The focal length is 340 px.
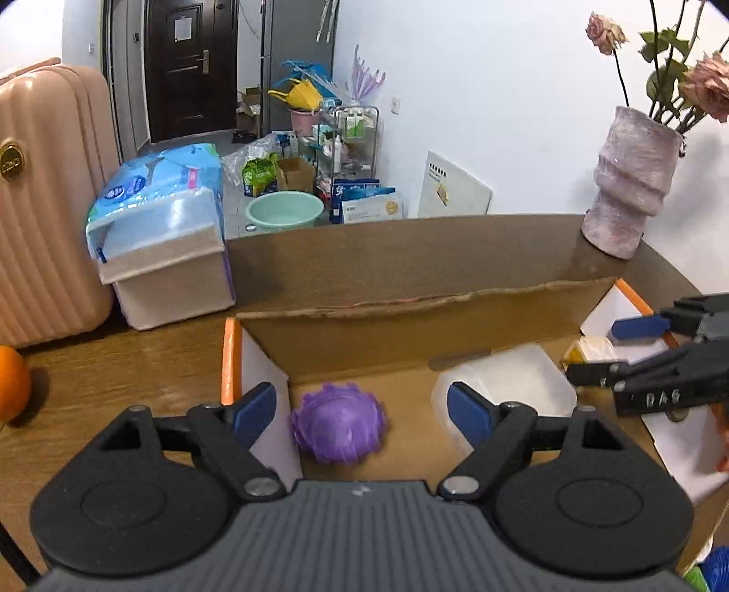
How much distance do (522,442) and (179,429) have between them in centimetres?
9.6

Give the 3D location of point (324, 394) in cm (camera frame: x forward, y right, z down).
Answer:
(20.0, -2.4, 5.5)

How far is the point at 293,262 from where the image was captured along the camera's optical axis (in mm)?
339

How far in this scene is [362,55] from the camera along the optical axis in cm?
166.2

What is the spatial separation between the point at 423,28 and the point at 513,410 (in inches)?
61.51

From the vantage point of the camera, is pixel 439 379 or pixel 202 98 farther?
pixel 202 98

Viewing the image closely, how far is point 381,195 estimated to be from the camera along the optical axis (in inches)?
61.77

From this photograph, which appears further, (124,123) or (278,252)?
(124,123)

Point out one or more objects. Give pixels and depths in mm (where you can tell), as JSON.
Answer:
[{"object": "cardboard box", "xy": [410, 328], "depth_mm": 218}, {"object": "purple cap", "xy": [338, 428], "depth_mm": 186}, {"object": "pink-grey vase", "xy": [631, 201], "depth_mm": 368}, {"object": "orange", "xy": [12, 383]}, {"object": "pink suitcase", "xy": [41, 201]}]

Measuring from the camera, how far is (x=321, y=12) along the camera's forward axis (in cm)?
182.9

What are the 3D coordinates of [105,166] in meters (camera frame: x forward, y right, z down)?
(0.209, -0.219, -0.117)

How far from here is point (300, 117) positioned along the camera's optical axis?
2.121 meters

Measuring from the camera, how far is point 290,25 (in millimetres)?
1839

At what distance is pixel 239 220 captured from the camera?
1.901 metres

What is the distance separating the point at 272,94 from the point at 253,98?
3.776 ft

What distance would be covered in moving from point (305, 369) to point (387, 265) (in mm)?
168

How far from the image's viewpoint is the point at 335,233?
0.390m

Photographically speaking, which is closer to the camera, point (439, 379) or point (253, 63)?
point (439, 379)
